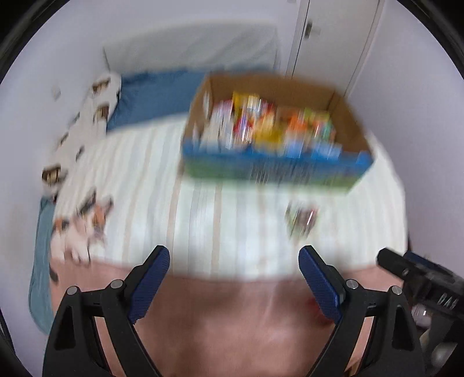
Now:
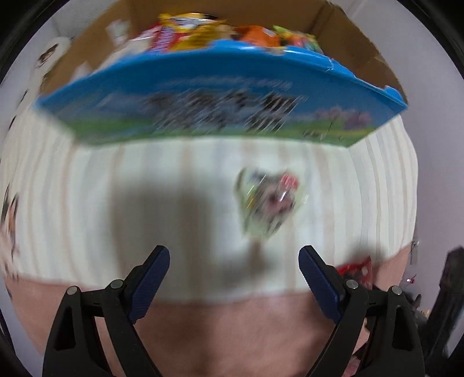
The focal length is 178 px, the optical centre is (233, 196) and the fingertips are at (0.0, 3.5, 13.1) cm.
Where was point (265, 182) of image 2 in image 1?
[301, 210]
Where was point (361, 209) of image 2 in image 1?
[355, 228]
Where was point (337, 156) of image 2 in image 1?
[340, 196]
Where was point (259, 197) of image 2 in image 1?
[298, 218]
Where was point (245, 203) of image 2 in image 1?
[291, 221]
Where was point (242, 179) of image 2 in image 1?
[290, 207]
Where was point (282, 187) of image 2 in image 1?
[309, 213]
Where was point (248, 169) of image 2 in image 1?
[293, 202]
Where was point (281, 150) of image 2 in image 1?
[310, 191]
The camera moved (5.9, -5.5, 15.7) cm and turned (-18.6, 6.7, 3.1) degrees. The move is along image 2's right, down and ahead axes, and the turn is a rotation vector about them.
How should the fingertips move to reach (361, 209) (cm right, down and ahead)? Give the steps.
Same point in image 1: (355, 228)
Lens distortion: too large to triangulate
Depth ~ 16.7 cm
Right of the camera ~ 14.9 cm
Down from the camera ~ 1.4 cm
From the fingertips = (right, down, depth) - fingertips = (14.9, 1.4, 16.7) - (0.0, 3.5, 13.1) = (14.9, -2.1, 3.6) cm
Between the fingers? no
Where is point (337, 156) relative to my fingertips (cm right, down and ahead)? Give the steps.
Same point in image 1: (340, 196)
Lens distortion: too large to triangulate
Depth ~ 17.4 cm
Right of the camera ~ 12.0 cm
Down from the camera ~ -4.7 cm
From the fingertips = (right, down, depth) - fingertips = (12.0, -4.7, 17.4) - (0.0, 3.5, 13.1) = (12.0, -8.2, 4.3) cm
Between the fingers? no
